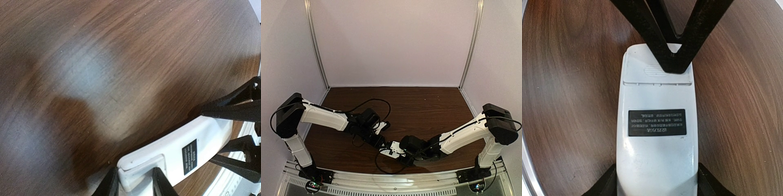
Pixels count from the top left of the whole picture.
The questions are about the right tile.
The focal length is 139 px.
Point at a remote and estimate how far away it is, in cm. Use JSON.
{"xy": [656, 159], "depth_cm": 7.8}
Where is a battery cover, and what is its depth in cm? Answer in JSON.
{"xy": [638, 69], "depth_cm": 9.2}
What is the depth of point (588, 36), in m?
0.115
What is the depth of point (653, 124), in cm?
8.4
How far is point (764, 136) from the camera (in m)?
0.127
